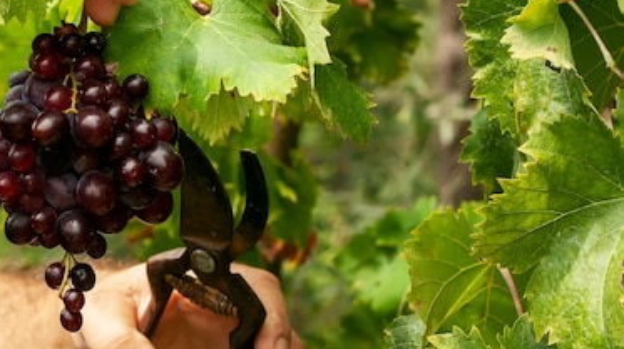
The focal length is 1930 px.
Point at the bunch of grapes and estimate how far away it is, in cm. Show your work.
Position in the image: (72, 157)
Opposite edges: (66, 328), (76, 27)
Apparent span = sqrt((76 - 66)^2 + (328 - 27)^2) = 301 px
Real span ≈ 15.8 cm
Distance from the camera = focal length * real span / apparent span = 1930 * 15.8 / 301 = 101.3 cm
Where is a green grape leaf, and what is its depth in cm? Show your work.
Position in the image: (203, 44)
Opposite edges: (112, 27), (305, 65)
Apparent span = sqrt((305 - 112)^2 + (65 - 27)^2) = 197 px
Real span ≈ 10.7 cm
Distance from the camera = focal length * real span / apparent span = 1930 * 10.7 / 197 = 104.8 cm
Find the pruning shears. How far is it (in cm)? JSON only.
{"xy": [214, 271], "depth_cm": 113.4}
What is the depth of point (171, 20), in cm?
105.8
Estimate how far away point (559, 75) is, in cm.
105.5
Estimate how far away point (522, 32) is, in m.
1.05
